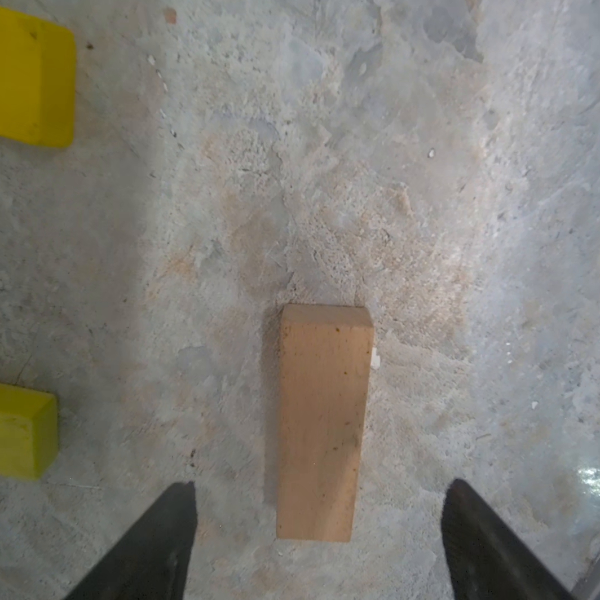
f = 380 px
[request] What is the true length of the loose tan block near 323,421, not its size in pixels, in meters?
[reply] 0.087 m
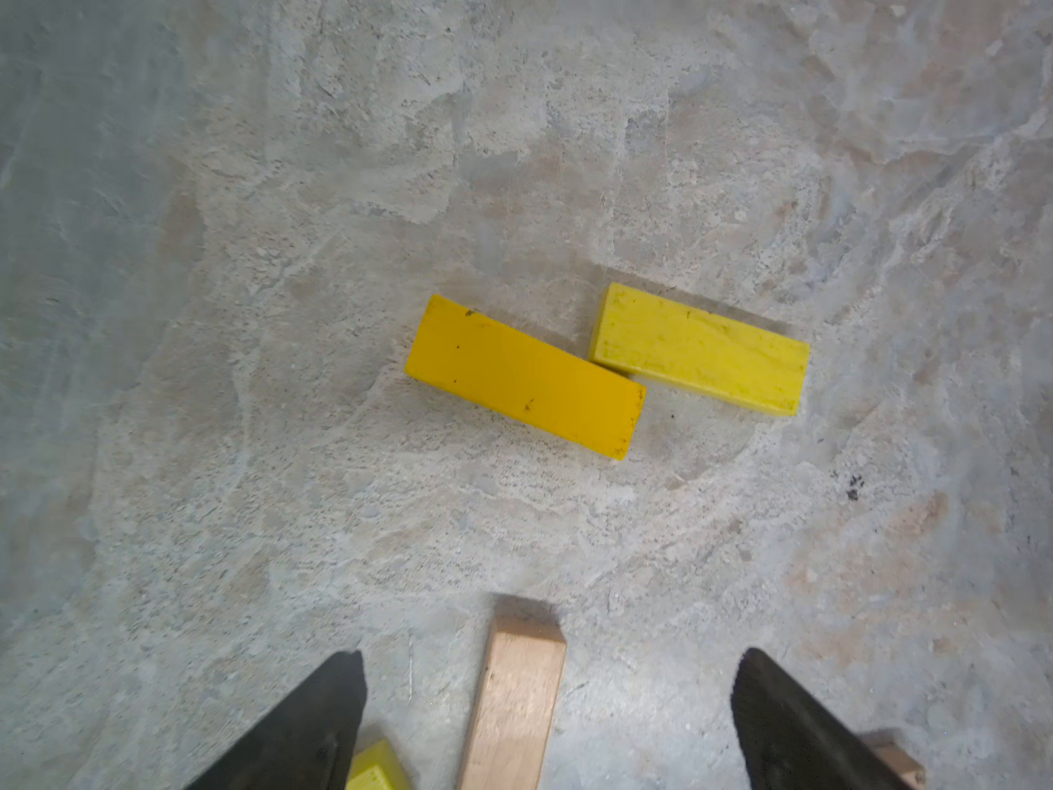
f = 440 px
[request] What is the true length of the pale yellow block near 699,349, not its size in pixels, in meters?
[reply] 0.087 m
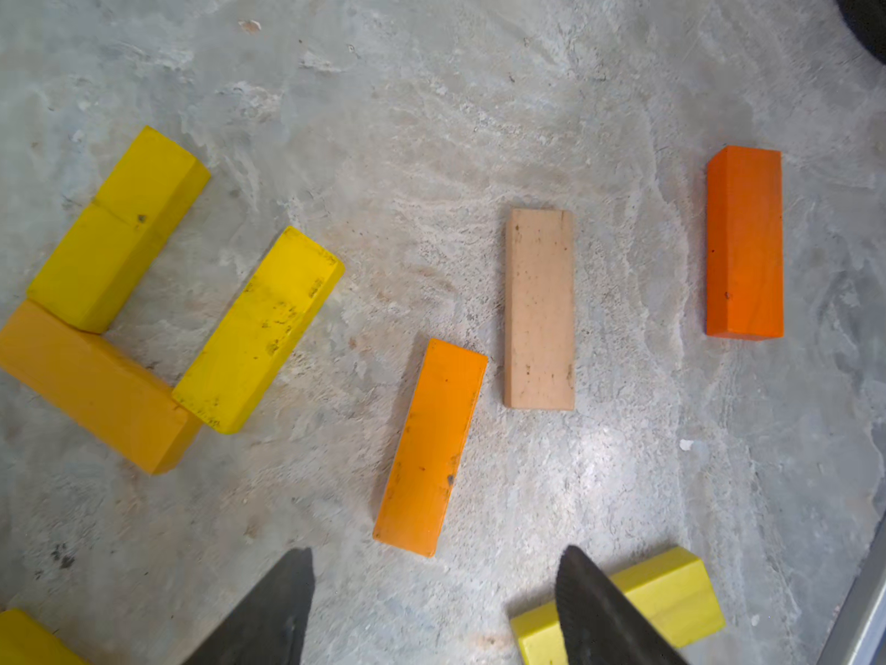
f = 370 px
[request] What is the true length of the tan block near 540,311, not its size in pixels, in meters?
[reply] 0.087 m
